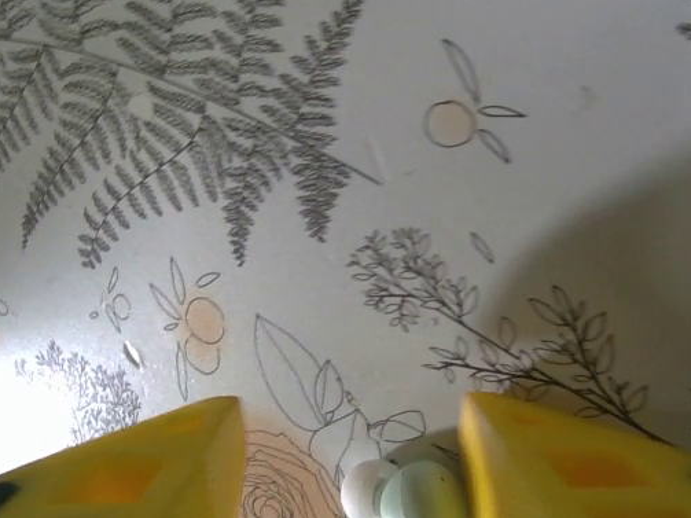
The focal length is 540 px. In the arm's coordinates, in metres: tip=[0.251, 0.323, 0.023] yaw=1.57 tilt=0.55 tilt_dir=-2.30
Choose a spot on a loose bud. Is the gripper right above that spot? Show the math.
Loose bud: at (410, 502)
Going straight down, the gripper lands at: (374, 399)
Offset right in the image ≈ 0.009 m
Offset up in the image ≈ -0.015 m
Image right, in the arm's axes = (cos(yaw), sin(yaw)) = (cos(1.57), sin(1.57)) = (0.001, 1.000)
Image up, in the arm's axes = (-sin(yaw), cos(yaw)) = (-1.000, 0.001)
Move = offset right × image right + offset up × image up = 0.009 × (0.001, 1.000) + (-0.015) × (-1.000, 0.001) = (0.015, 0.009) m
New position = tip + move = (0.251, 0.323) + (0.015, 0.009) = (0.266, 0.332) m
Length of the move = √(0.015² + 0.009²) = 0.017 m
Lined up (within 0.02 m)? 0.017 < 0.02, so yes
